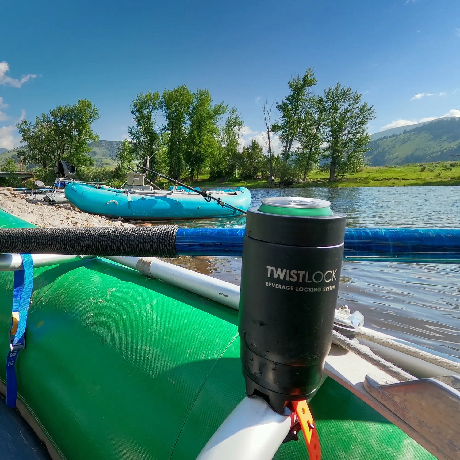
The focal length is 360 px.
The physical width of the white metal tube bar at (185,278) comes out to 5.6 cm.
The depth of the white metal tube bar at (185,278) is 106.0 cm.
